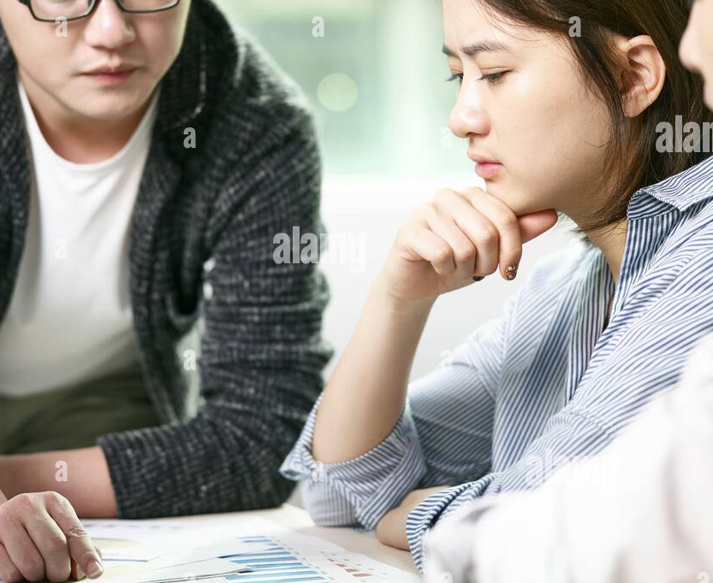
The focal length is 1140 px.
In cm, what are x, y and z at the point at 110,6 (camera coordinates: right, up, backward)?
(-29, 34, -135)

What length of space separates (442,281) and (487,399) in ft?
0.76

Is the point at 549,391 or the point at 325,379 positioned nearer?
the point at 549,391

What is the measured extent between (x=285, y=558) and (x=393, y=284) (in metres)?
0.30

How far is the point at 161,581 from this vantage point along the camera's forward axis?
39.9 inches

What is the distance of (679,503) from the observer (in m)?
0.60

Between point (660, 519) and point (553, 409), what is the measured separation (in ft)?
2.06

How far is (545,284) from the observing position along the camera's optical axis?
1382mm

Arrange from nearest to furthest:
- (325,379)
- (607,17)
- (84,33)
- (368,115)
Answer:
(607,17)
(84,33)
(325,379)
(368,115)

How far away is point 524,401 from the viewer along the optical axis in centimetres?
126

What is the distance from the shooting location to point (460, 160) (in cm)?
317

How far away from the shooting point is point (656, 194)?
1.11 metres

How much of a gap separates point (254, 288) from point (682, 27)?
2.05 ft

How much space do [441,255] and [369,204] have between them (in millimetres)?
803

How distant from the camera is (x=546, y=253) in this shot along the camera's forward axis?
1967mm

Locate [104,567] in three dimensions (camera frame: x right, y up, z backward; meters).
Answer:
(-0.24, -0.26, -1.09)

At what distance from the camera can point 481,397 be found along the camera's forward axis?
138 centimetres

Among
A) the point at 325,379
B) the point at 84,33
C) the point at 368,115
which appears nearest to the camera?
the point at 84,33

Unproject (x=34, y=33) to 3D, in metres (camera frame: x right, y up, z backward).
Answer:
(-0.39, 0.32, -1.38)

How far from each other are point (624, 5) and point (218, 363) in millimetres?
683

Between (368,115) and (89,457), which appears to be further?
(368,115)

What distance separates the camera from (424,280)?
1.20m

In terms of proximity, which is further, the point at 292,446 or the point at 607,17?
the point at 292,446
